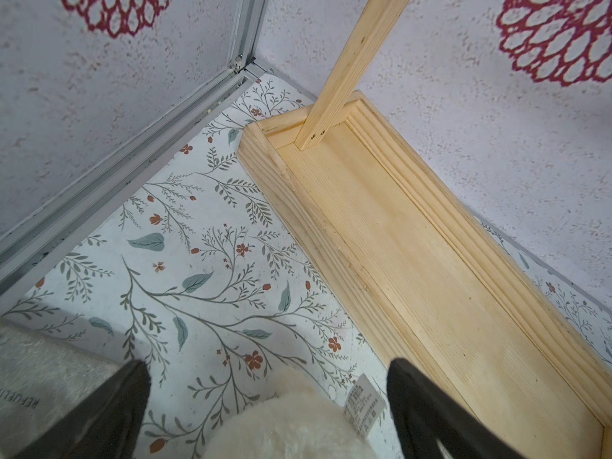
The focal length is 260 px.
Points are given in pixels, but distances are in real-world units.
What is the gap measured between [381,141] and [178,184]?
30.5 centimetres

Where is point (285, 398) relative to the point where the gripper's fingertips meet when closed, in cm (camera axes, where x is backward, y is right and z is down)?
(-8.9, -0.4, 6.3)

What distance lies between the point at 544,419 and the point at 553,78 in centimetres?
39.5

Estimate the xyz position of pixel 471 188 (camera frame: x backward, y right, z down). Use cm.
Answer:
(-50.7, 29.5, -7.0)

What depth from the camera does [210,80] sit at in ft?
1.365

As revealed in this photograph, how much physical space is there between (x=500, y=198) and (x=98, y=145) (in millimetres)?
633

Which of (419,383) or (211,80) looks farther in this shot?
(211,80)

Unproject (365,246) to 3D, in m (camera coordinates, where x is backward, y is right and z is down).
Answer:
(-0.345, 0.073, 0.020)

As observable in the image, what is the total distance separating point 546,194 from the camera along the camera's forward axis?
1.546ft

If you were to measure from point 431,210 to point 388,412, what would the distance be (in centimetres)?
27.0

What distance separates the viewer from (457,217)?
40.5 cm

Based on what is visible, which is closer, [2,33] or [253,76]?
[2,33]

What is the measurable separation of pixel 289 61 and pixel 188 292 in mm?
415

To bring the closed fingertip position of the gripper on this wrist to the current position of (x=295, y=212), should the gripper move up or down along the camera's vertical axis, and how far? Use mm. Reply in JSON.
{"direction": "up", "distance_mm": 68}

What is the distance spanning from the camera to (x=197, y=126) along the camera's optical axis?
0.321 meters

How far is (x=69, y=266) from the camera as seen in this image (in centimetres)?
20.1

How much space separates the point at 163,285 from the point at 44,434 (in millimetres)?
185

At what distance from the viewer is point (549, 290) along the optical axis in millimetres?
480

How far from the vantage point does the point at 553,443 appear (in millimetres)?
339

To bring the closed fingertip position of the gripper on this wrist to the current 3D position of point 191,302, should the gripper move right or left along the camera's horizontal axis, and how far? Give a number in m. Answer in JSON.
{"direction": "left", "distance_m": 0.098}

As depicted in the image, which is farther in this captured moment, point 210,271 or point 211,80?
point 211,80

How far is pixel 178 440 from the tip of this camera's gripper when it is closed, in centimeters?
16.4

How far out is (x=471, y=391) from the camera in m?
0.320

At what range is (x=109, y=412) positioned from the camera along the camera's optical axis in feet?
0.216

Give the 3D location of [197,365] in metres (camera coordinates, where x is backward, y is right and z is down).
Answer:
(-0.213, -0.096, 0.111)

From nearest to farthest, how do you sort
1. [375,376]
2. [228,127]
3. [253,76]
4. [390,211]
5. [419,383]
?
[419,383]
[375,376]
[228,127]
[390,211]
[253,76]

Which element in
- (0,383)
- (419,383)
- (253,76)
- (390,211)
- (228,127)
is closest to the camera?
(419,383)
